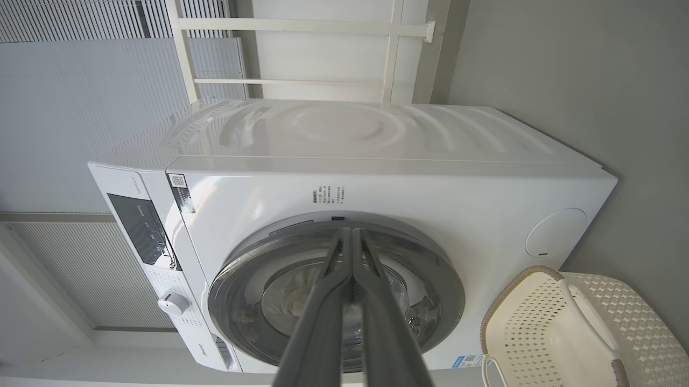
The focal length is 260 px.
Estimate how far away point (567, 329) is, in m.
0.503
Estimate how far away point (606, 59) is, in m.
0.410
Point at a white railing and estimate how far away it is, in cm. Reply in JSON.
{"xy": [393, 28], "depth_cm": 94.7}
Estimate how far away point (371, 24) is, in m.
0.931
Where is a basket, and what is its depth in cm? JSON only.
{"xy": [570, 327], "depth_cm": 49.8}
